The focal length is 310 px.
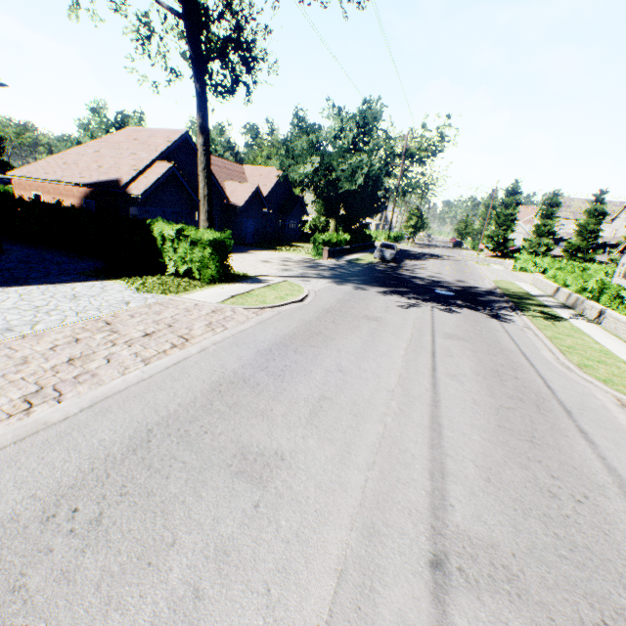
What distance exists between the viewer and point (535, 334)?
12070mm

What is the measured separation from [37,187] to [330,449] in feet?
88.4

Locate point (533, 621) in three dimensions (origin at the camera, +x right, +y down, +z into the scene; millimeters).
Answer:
(2044, 2860, 2900)

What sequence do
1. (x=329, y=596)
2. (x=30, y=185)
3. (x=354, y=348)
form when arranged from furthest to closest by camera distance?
(x=30, y=185) > (x=354, y=348) > (x=329, y=596)

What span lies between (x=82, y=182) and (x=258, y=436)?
21.9 meters

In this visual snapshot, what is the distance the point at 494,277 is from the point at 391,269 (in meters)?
10.1

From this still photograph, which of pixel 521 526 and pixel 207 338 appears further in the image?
pixel 207 338

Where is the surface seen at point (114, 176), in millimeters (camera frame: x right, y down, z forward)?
(-12004, -8269, 18969)

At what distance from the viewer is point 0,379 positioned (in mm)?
5305

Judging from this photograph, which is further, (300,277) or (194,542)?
(300,277)

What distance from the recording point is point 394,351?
8.68 m

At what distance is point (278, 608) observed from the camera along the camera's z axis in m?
2.76

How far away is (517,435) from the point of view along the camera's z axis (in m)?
5.62

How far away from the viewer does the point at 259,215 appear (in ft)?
102

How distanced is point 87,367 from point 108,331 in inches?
75.5

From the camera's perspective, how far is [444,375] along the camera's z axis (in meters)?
7.62

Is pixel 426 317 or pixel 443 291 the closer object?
pixel 426 317

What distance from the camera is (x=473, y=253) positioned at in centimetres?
5716

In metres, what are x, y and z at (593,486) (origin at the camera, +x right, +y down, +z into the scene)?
(4.14, 2.57, 4.63)

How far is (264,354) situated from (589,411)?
727cm

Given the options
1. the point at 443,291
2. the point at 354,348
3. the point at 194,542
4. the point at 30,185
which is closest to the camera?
the point at 194,542

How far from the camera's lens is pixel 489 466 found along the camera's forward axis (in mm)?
4793

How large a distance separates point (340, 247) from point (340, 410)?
2386cm
